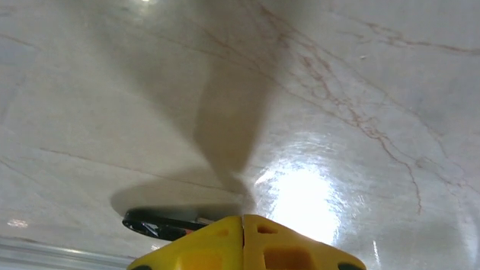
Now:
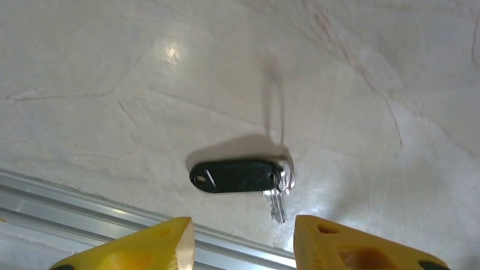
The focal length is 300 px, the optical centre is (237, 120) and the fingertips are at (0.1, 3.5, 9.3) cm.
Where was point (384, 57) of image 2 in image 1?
[420, 121]
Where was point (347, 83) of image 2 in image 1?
[352, 150]
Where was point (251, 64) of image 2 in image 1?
[192, 124]
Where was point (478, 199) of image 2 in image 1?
out of view
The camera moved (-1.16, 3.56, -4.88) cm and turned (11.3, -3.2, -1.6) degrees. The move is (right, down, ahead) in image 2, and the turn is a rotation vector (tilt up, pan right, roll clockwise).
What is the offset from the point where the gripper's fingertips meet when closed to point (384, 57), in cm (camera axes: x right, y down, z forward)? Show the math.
Match in image 1: (420, 121)
Lens distortion: small
Without the rotation = (420, 121) rotated by (-11.3, 3.2, 1.6) degrees = (447, 188)
Shift in y = 188 - 57 = 131 px
Pixels from centre = 188 - 120 = 68 px
Depth = (focal length * move down - pixels from centre * move ahead) / shift = (300 * 3.56 - 68 * (-4.88)) / 131 = (1068 - (-331.84)) / 131 = 1399.84 / 131 = 10.7 cm
Right of the camera = (x - centre x) * depth / focal length = (384 - 237) * 10.7 / 300 = 5.2 cm
Down from the camera = (y - centre y) * depth / focal length = (57 - 120) * 10.7 / 300 = -2.2 cm
From the fingertips = (right, down, depth) - fingertips = (5.2, -2.2, 10.7) - (0.1, 3.5, 9.3) = (5.1, -5.7, 1.4) cm
Between the fingers? no
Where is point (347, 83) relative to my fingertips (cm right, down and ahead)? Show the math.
Match in image 1: (352, 150)
Lens distortion: small
Without the rotation = (352, 150) rotated by (-11.3, 3.2, 1.6) degrees = (375, 217)
Shift in y = 217 - 83 = 134 px
Pixels from centre = 217 - 120 = 97 px
Depth = (focal length * move down - pixels from centre * move ahead) / shift = (300 * 3.56 - 97 * (-4.88)) / 134 = (1068 - (-473.36)) / 134 = 1541.36 / 134 = 11.5 cm
Right of the camera = (x - centre x) * depth / focal length = (347 - 237) * 11.5 / 300 = 4.2 cm
Down from the camera = (y - centre y) * depth / focal length = (83 - 120) * 11.5 / 300 = -1.4 cm
From the fingertips = (right, down, depth) - fingertips = (4.2, -1.4, 11.5) - (0.1, 3.5, 9.3) = (4.1, -4.9, 2.2) cm
Between the fingers? no
